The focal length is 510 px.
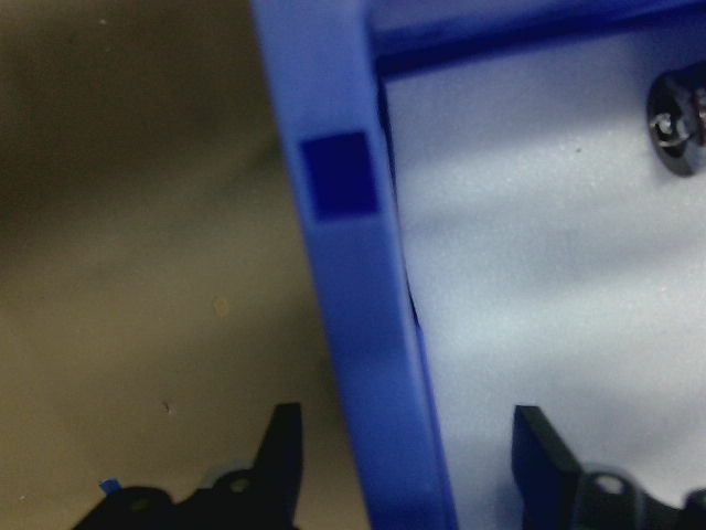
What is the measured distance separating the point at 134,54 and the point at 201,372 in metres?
0.129

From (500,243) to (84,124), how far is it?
16.1 centimetres

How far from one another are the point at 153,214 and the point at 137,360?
6.7 cm

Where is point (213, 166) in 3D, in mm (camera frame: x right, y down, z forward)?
(-55, -38, 194)

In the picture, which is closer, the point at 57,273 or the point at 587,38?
the point at 587,38

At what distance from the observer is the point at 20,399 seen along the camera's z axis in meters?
0.230

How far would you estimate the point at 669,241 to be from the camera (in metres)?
0.189

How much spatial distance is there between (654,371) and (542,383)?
4.4cm

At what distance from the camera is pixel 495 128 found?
0.180 metres

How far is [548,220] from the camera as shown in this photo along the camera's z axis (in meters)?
0.189

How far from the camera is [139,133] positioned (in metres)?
0.191

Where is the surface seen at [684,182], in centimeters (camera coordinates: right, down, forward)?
(11.8, -3.0, 18.3)

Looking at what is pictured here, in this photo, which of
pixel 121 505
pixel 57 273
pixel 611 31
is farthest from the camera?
pixel 57 273

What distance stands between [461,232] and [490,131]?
37 millimetres

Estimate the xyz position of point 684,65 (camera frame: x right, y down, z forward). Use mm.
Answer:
(109, -67, 170)

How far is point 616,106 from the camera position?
17.8cm

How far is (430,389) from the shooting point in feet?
0.677

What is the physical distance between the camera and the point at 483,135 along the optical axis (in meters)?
0.181

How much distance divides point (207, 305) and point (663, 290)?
179 mm

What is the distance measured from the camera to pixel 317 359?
0.219 m

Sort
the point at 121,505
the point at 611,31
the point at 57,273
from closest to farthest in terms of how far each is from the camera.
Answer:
the point at 121,505, the point at 611,31, the point at 57,273

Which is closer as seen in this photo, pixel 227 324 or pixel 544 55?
pixel 544 55

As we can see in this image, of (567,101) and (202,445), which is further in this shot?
(202,445)
